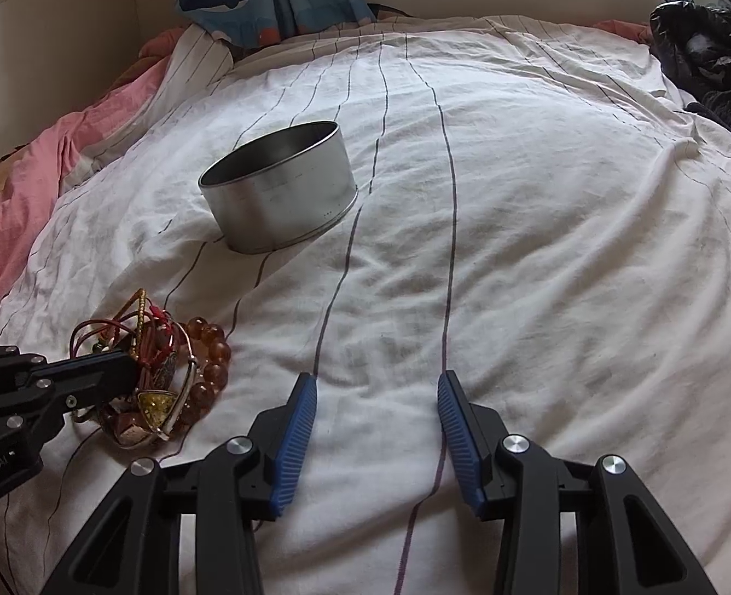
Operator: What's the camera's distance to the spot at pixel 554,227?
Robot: Estimated at 15.8 centimetres.
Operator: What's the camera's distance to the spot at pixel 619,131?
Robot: Estimated at 22.7 centimetres.
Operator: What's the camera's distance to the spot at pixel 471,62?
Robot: Estimated at 48.6 centimetres.
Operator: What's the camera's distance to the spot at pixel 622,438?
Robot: Estimated at 8.2 centimetres.
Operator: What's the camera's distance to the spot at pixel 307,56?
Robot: Estimated at 63.3 centimetres.
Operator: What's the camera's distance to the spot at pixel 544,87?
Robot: Estimated at 38.2 centimetres.
